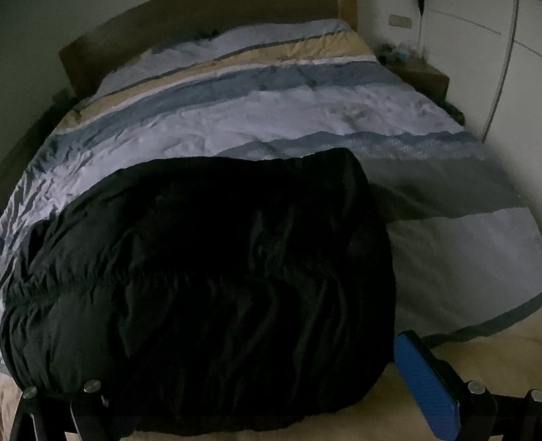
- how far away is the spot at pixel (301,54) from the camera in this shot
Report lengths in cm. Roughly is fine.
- about 103 cm
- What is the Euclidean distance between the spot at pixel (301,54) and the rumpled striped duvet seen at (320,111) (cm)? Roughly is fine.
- about 64 cm
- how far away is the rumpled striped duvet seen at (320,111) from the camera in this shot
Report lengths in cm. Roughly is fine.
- about 62 cm
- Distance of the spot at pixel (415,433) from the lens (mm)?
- about 179 mm
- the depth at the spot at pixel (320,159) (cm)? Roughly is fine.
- about 34 cm
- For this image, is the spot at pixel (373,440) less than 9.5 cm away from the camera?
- no
